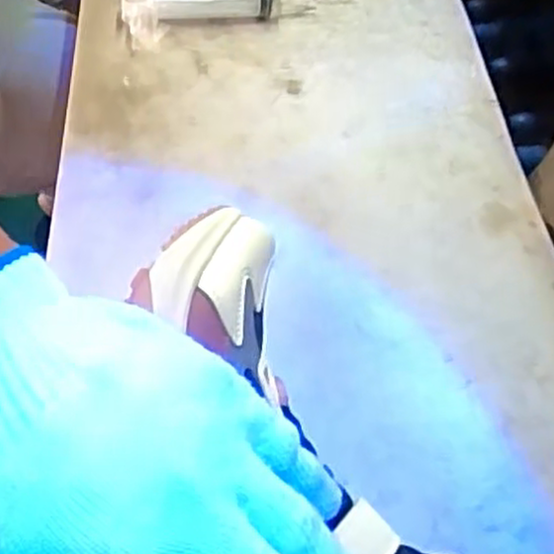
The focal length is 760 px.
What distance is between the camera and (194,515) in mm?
237

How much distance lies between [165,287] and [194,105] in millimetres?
242

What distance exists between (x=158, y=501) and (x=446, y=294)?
0.856 feet

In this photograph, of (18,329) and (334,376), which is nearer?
(18,329)

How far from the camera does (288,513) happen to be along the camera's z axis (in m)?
0.266

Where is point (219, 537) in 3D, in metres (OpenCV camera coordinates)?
(-0.019, 0.079, 0.242)

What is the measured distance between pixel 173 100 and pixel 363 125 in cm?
13.1

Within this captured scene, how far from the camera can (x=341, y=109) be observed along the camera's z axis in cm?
52.7

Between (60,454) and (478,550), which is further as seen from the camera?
(478,550)

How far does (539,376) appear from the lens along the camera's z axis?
428 mm

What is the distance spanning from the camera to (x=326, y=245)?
1.537 feet

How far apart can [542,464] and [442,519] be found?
0.195 feet

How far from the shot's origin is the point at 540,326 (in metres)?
0.444

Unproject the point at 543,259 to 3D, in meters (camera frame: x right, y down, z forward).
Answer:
(0.154, -0.012, 0.475)

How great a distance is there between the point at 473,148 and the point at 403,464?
0.227m

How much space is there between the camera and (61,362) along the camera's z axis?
24.9cm

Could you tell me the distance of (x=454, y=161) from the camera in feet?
1.679

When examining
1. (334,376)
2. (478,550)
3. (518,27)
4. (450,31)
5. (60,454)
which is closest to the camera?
(60,454)

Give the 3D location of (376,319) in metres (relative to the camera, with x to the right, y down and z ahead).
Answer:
(0.053, 0.022, 0.438)

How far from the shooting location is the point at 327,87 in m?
0.540

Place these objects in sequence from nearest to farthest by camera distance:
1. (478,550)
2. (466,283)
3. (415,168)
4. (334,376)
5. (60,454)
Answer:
(60,454), (478,550), (334,376), (466,283), (415,168)

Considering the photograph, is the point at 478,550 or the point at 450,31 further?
the point at 450,31

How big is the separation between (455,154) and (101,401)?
344 millimetres
